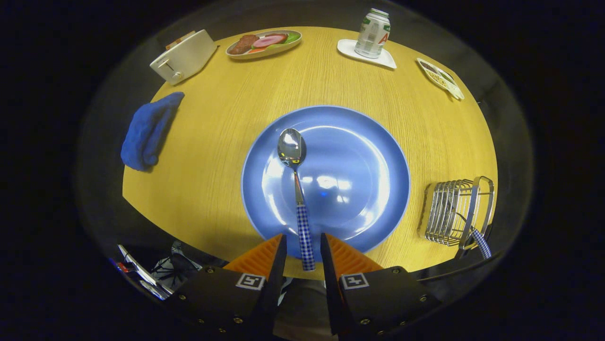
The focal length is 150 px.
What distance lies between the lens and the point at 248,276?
66 mm

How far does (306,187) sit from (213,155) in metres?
0.15

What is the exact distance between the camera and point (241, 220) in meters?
0.19

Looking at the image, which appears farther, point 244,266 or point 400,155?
point 400,155

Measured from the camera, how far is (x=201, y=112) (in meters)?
0.21

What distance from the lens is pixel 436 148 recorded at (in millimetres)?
200

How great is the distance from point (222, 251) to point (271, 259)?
0.472 feet

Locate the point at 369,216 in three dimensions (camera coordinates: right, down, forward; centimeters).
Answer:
(8.0, 5.8, 17.8)

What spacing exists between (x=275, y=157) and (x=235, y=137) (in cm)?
7.9

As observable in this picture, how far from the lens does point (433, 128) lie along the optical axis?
206 millimetres

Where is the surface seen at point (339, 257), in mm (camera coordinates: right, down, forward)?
(26, 70, 101)

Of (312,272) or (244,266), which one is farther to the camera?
(312,272)

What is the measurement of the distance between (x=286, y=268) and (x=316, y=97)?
29.2 centimetres

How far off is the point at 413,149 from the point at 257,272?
0.871 feet

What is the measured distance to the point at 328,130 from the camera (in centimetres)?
19.4

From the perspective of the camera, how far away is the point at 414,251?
178 mm

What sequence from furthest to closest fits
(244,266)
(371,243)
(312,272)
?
(312,272)
(371,243)
(244,266)

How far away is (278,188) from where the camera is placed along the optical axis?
18.6cm

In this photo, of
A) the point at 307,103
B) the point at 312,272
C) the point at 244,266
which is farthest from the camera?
the point at 307,103

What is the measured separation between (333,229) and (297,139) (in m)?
0.13

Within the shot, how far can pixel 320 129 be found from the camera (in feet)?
0.64

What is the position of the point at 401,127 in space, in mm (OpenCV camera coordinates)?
(155, -91, 206)
